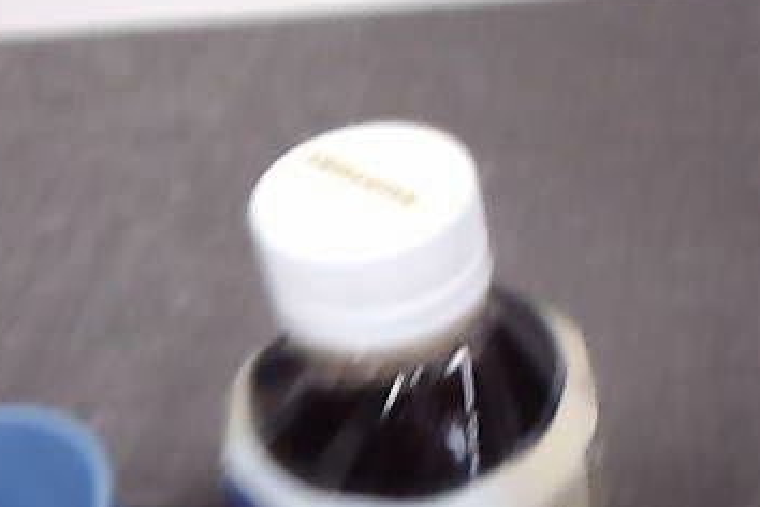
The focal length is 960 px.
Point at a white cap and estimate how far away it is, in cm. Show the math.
Position in the image: (368, 213)
Edge pixels: (259, 260), (484, 215)
Size in the image = √((484 - 259)² + (260 - 215)²) = 229 px
Real size ≈ 3.0 cm
Distance = focal length · real size / size in the image = 960 · 3.0 / 229 = 12.6 cm
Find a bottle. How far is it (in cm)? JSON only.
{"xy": [411, 443], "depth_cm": 13.3}
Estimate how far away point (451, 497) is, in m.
0.13
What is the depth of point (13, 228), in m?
0.51
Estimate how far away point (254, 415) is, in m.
0.15
